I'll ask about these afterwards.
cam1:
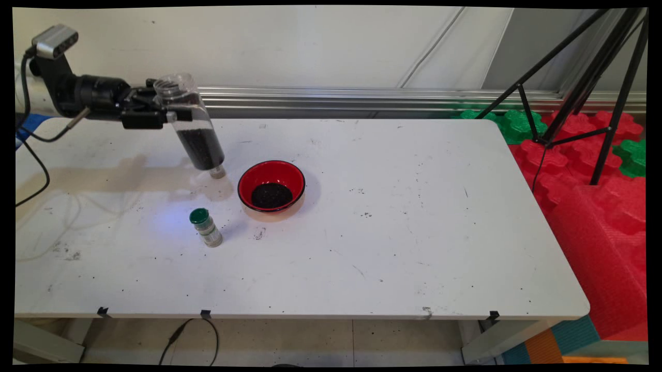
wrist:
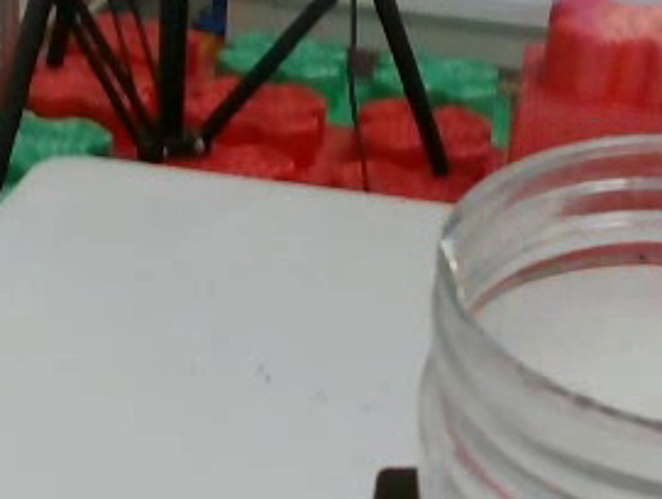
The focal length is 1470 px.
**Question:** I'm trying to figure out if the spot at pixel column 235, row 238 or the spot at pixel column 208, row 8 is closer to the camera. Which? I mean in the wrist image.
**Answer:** spot at pixel column 235, row 238

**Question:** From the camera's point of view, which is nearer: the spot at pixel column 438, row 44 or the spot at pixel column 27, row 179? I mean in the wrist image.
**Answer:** spot at pixel column 27, row 179

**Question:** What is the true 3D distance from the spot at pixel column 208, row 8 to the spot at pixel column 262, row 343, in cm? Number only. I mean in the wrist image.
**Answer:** 133.8

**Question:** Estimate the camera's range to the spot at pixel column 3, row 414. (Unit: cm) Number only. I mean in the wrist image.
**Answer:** 70.9

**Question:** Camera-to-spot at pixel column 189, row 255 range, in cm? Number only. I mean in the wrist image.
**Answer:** 89.2

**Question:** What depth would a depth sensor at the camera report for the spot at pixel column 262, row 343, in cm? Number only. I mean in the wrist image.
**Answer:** 79.9

